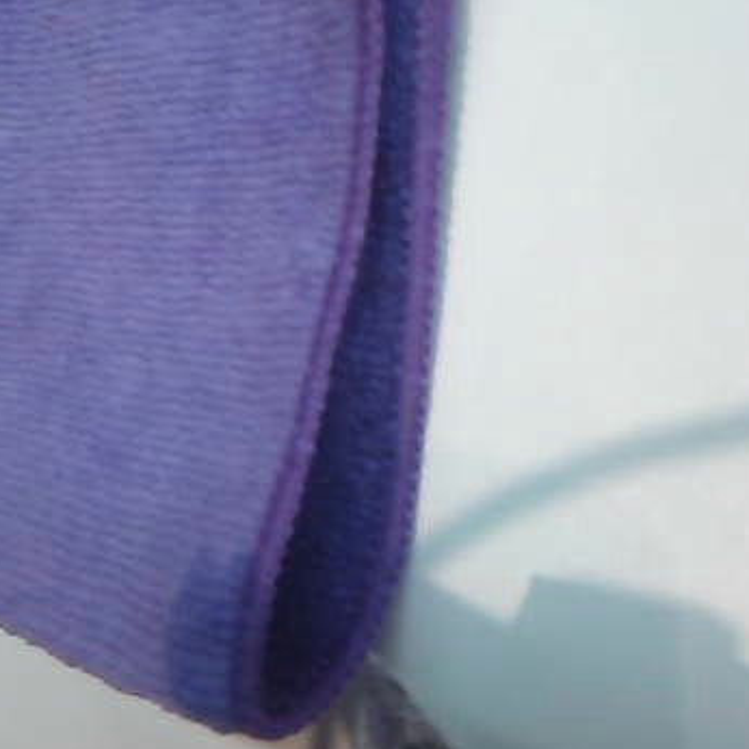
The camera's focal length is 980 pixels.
the cloth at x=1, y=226 left-right relation to gripper: left
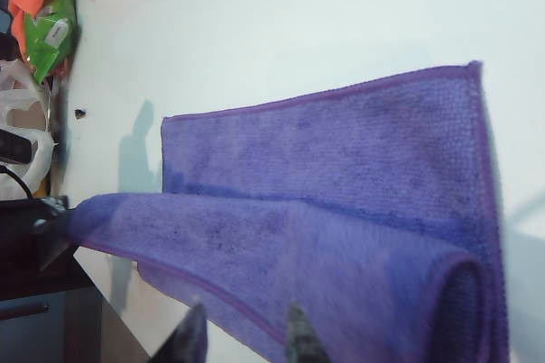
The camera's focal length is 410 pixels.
the cloth at x=343, y=201 left-right relation to gripper: right
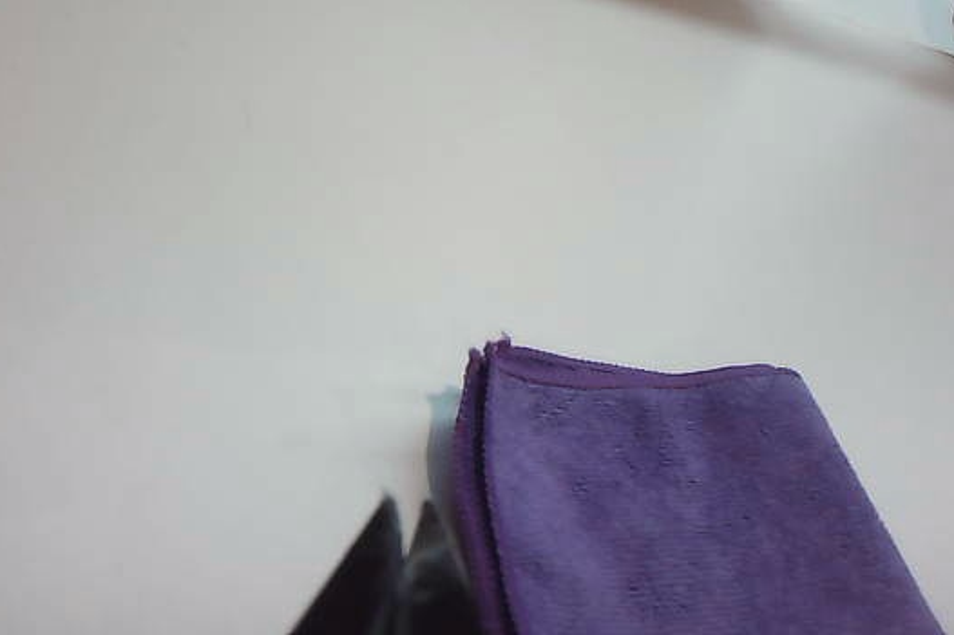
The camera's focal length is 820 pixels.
the cloth at x=634, y=500 left-right relation to gripper: right
